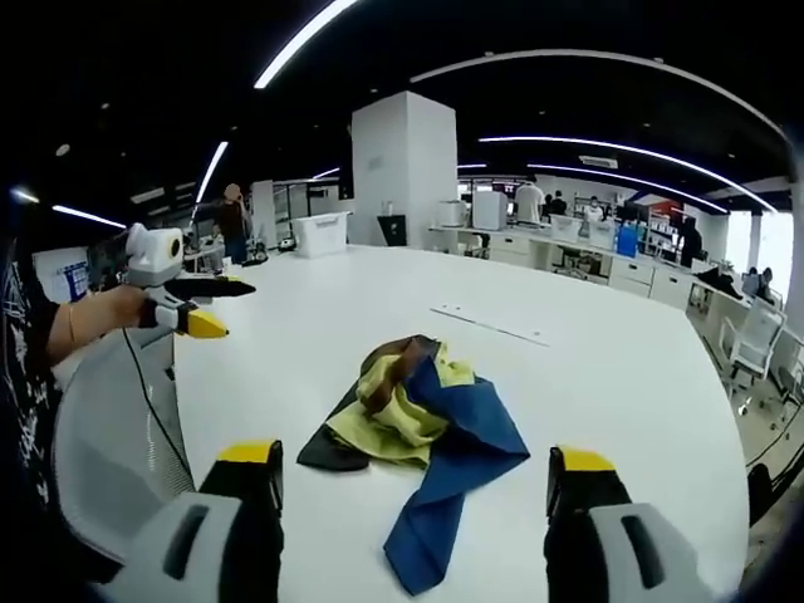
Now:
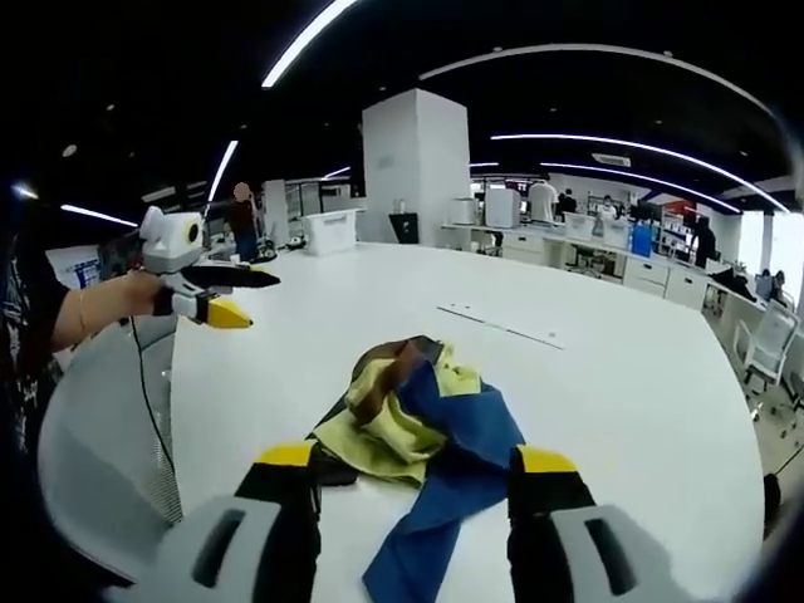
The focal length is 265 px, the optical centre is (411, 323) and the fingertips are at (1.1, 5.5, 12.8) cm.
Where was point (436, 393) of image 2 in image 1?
[437, 384]
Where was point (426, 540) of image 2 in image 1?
[436, 512]
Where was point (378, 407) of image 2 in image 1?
[388, 397]
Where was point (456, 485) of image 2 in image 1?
[458, 464]
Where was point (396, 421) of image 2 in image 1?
[403, 409]
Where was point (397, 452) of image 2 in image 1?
[405, 437]
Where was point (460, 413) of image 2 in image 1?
[459, 401]
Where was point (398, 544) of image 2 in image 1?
[412, 516]
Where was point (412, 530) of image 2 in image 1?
[421, 503]
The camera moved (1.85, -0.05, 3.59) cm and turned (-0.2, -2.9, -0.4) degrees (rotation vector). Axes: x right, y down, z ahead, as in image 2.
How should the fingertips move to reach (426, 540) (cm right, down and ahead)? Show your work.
Same point in image 1: (436, 512)
Lens distortion: too large to triangulate
Estimated depth ≈ 15.1 cm
Right of the camera ≈ 1.1 cm
Down from the camera ≈ 16.5 cm
Offset = (right, down, depth) - fingertips = (1.1, 16.5, 15.1) - (1.1, 5.5, 12.8) = (0.0, 11.0, 2.3) cm
Between the fingers? no
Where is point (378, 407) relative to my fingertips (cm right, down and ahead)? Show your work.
Same point in image 1: (388, 397)
Lens distortion: small
Without the rotation = (388, 397) rotated by (0.2, 2.9, 0.4) degrees = (401, 396)
Shift in x = 401 - 378 = 23 px
Pixels from centre = 401 - 411 = -10 px
Depth = (focal length · move right - pixels from centre · move ahead) / shift = (265 · 1.85 - (-10) · 3.59) / 23 = (490.25 - (-35.9)) / 23 = 526.15 / 23 = 22.9 cm
Right of the camera ≈ -3.0 cm
Down from the camera ≈ 7.6 cm
Offset = (right, down, depth) - fingertips = (-3.0, 7.6, 22.9) - (1.1, 5.5, 12.8) = (-4.1, 2.1, 10.1) cm
Between the fingers? no
